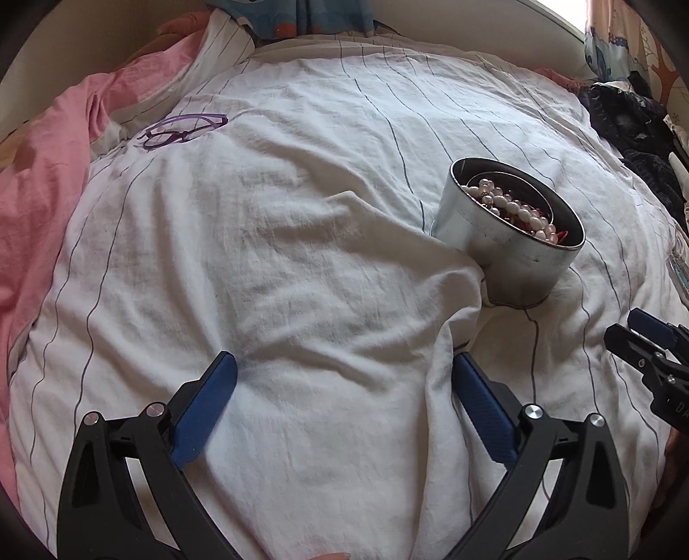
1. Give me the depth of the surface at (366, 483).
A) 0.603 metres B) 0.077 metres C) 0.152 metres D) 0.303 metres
B) 0.077 metres
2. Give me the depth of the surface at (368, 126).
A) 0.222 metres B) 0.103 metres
A) 0.222 metres
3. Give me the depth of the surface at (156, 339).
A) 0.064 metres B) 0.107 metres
B) 0.107 metres
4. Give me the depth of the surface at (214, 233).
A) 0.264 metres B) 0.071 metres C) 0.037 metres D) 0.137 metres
D) 0.137 metres
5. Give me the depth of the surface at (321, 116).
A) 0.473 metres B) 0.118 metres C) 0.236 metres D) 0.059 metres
C) 0.236 metres
